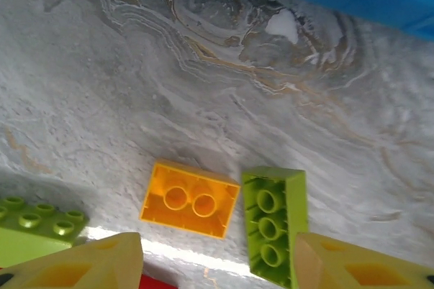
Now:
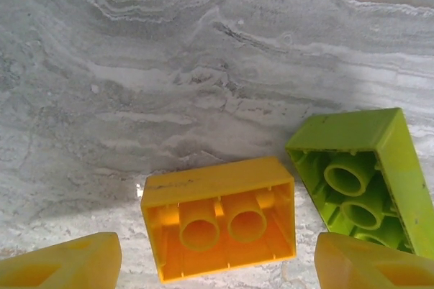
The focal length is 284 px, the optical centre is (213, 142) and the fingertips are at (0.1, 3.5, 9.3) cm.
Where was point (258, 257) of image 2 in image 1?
[201, 229]
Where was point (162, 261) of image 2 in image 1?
[146, 205]
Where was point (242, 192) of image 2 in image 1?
[211, 181]
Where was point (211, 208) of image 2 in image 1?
[189, 185]
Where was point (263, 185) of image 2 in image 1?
[223, 182]
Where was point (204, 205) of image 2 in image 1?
[186, 182]
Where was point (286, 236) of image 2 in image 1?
[223, 223]
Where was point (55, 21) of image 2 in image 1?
[154, 56]
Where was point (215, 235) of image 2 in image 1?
[184, 202]
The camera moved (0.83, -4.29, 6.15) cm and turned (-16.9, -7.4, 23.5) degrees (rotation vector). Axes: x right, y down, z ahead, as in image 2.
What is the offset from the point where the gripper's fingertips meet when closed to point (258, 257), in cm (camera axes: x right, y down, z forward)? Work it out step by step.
Match in image 1: (201, 229)
Lens distortion: small
Without the rotation = (201, 229) rotated by (16.9, 7.4, -23.5) degrees = (255, 135)
Disparity in y = 135 - 257 = -122 px
Pixels from centre = 135 - 142 = -7 px
Depth = (focal length * move down - pixels from centre * move ahead) / disparity = (284 * (-4.29) - (-7) * 6.15) / (-122) = (-1218.36 - (-43.05)) / (-122) = -1175.31 / (-122) = 9.6 cm
Right of the camera = (x - centre x) * depth / focal length = (258 - 213) * 9.6 / 284 = 1.5 cm
Down from the camera = (y - centre y) * depth / focal length = (257 - 142) * 9.6 / 284 = 3.9 cm
Offset = (right, down, depth) - fingertips = (1.5, 3.9, 9.6) - (0.1, 3.5, 9.3) = (1.4, 0.4, 0.3) cm
Between the fingers? yes
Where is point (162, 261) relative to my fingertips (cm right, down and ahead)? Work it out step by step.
Match in image 1: (146, 205)
Lens distortion: small
Without the rotation = (146, 205) rotated by (16.9, 7.4, -23.5) degrees = (197, 135)
Disparity in y = 135 - 261 = -126 px
Pixels from centre = 135 - 142 = -7 px
Depth = (focal length * move down - pixels from centre * move ahead) / disparity = (284 * (-4.29) - (-7) * 6.15) / (-126) = (-1218.36 - (-43.05)) / (-126) = -1175.31 / (-126) = 9.3 cm
Right of the camera = (x - centre x) * depth / focal length = (162 - 213) * 9.3 / 284 = -1.7 cm
Down from the camera = (y - centre y) * depth / focal length = (261 - 142) * 9.3 / 284 = 3.9 cm
Offset = (right, down, depth) - fingertips = (-1.7, 3.9, 9.3) - (0.1, 3.5, 9.3) = (-1.8, 0.4, 0.0) cm
Between the fingers? yes
